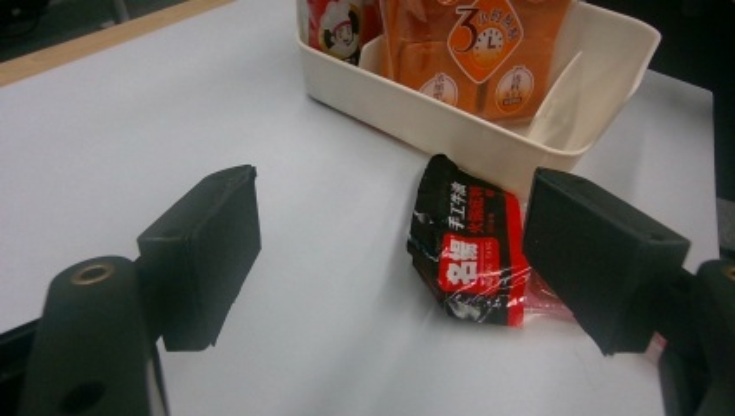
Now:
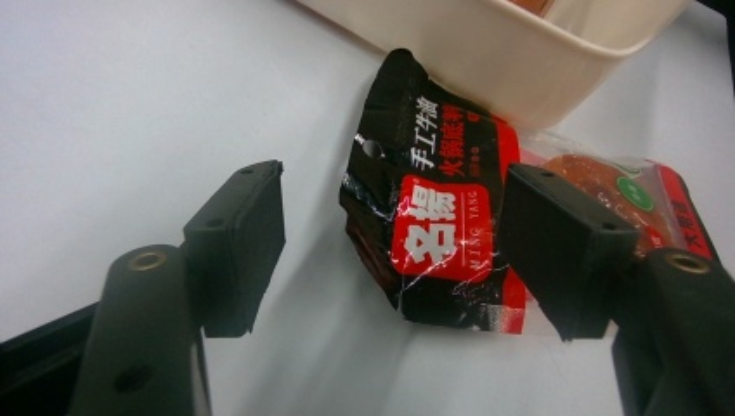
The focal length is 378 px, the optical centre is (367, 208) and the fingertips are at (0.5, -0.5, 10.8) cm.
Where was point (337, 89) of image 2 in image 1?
[399, 180]
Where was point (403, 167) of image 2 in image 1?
[443, 229]
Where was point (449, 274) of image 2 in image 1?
[473, 290]
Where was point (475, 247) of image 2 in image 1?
[489, 274]
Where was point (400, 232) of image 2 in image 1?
[443, 267]
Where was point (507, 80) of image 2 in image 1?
[510, 169]
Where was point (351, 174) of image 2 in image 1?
[412, 234]
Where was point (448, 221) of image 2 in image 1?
[472, 260]
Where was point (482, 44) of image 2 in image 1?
[490, 149]
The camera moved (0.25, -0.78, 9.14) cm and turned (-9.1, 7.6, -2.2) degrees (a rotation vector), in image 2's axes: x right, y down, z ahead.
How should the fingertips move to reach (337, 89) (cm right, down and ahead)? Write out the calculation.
In image 1: (399, 180)
Lens distortion: small
Corrected for the turn = (399, 180) rotated by (9.1, -7.6, 2.2) degrees = (351, 119)
Shift in y = 119 - 89 = 30 px
Pixels from centre = 119 - 208 = -89 px
Depth = (focal length · move down - pixels from centre · move ahead) / shift = (378 · (-0.78) - (-89) · 9.14) / 30 = (-294.84 - (-813.46)) / 30 = 518.62 / 30 = 17.3 cm
Right of the camera = (x - centre x) · depth / focal length = (337 - 367) · 17.3 / 378 = -1.4 cm
Down from the camera = (y - centre y) · depth / focal length = (89 - 208) · 17.3 / 378 = -5.4 cm
Offset = (right, down, depth) - fingertips = (-1.4, -5.4, 17.3) - (0.5, -0.5, 10.8) = (-1.9, -4.9, 6.5) cm
If I closed now, would that point be between the fingertips? no
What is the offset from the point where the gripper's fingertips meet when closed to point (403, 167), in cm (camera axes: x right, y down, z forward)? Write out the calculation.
In image 1: (443, 229)
Lens distortion: small, but the parallax is too slight for a reliable depth
Estimated depth ≈ 14.2 cm
Right of the camera = (x - centre x) · depth / focal length = (403 - 367) · 14.2 / 378 = 1.4 cm
Down from the camera = (y - centre y) · depth / focal length = (167 - 208) · 14.2 / 378 = -1.5 cm
Offset = (right, down, depth) - fingertips = (1.4, -1.5, 14.2) - (0.5, -0.5, 10.8) = (0.9, -1.0, 3.4) cm
If I closed now, would that point be between the fingertips? no
